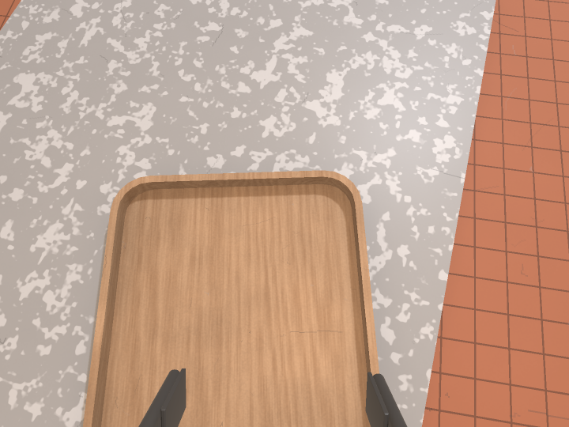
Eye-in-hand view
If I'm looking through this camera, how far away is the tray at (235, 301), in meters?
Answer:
0.17m from the camera.
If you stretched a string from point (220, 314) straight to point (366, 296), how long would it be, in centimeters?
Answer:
It's about 6cm.
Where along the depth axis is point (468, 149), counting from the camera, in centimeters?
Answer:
Maybe 20cm.
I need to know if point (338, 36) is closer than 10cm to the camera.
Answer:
No.
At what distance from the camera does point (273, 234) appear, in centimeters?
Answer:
Looks like 18cm.
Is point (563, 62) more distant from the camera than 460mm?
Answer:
No.
